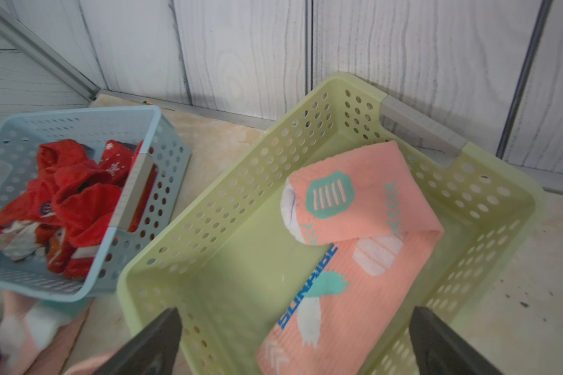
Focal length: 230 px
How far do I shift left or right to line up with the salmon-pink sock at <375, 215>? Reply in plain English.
7.2 centimeters right to line up with the salmon-pink sock at <375, 215>.
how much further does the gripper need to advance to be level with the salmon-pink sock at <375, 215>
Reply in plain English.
Close to 12.1 centimeters.
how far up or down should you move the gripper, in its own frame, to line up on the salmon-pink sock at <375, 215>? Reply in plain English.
In the gripper's own frame, the vertical correction needed to align with the salmon-pink sock at <375, 215> is 3.9 centimeters down.
